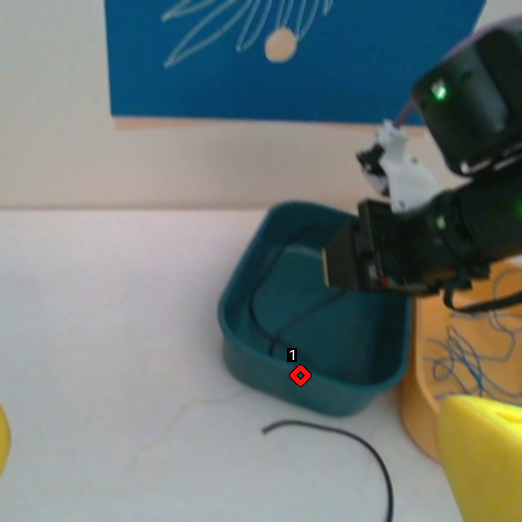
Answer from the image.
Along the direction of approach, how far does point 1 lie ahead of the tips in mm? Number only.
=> 190
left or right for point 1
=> right
